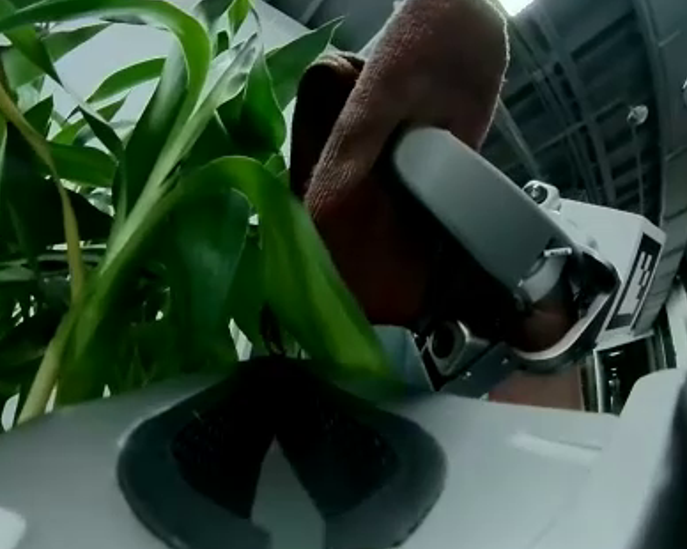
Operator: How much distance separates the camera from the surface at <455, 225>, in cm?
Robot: It's about 10.4 cm away.
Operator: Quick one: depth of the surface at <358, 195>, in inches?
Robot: Maybe 4.1 in.
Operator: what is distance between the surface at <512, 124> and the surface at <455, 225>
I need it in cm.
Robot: It's about 202.6 cm.
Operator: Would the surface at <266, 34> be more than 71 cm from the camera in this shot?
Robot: Yep
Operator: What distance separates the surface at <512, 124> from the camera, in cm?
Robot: That's 153.2 cm.
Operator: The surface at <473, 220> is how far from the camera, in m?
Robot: Around 0.102 m.
